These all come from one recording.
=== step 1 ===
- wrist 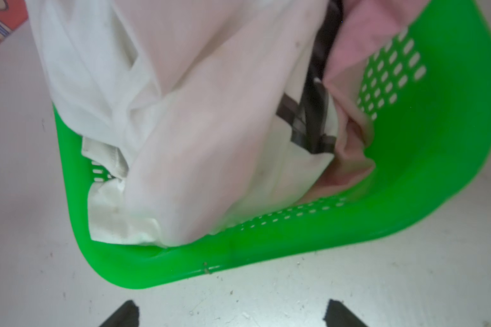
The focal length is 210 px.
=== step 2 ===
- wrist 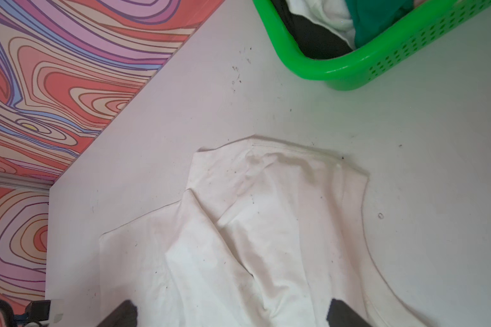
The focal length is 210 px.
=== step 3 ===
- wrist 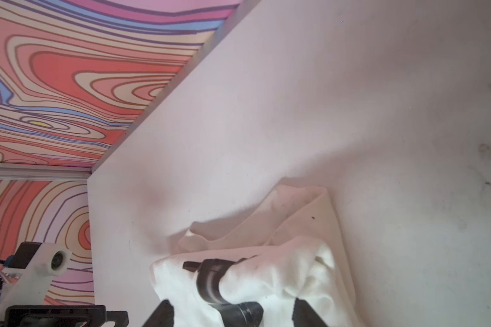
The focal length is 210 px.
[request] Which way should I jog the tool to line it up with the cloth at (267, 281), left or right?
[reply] Relative to my fingers, the cloth at (267, 281) is on my right.
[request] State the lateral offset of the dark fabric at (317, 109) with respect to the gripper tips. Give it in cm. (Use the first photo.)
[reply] In the left-right direction, the dark fabric at (317, 109) is displaced from the claw by 5.8 centimetres to the right.
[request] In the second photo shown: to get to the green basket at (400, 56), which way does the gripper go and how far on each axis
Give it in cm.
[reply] To touch the green basket at (400, 56), the robot must shift its gripper 17.6 centimetres to the right, 10.4 centimetres up and 18.7 centimetres forward.
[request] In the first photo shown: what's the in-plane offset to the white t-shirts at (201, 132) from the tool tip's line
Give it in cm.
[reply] Aiming the tool tip at the white t-shirts at (201, 132) without moving forward requires 1.1 centimetres to the left and 6.6 centimetres up.
